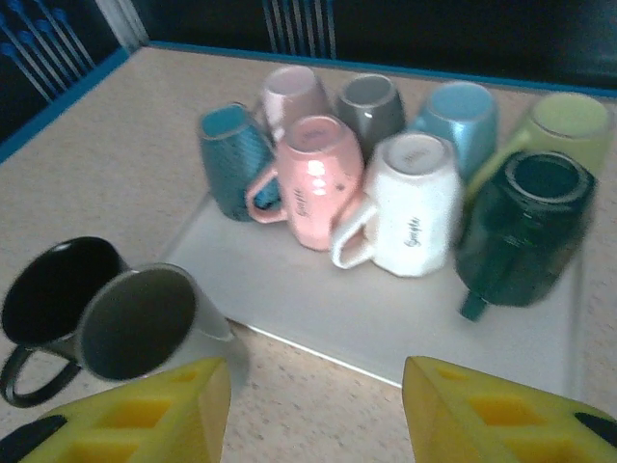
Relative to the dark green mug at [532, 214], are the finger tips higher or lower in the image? In the image, the finger tips appear lower than the dark green mug at [532, 214].
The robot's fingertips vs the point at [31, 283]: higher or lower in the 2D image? The robot's fingertips are lower in the 2D image.
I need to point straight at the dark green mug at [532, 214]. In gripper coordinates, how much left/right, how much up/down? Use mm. You'd move 140 millimetres right and 22 millimetres down.
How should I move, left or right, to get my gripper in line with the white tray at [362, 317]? Right!
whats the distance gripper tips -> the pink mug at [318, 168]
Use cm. 22.3 centimetres, roughly.
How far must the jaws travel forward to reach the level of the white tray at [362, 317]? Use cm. 19.5 centimetres from the fingertips.
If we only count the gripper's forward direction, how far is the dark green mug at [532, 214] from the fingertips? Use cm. Around 15.3 centimetres forward.
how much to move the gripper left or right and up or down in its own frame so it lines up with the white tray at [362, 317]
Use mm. Go 44 millimetres right and 137 millimetres down.
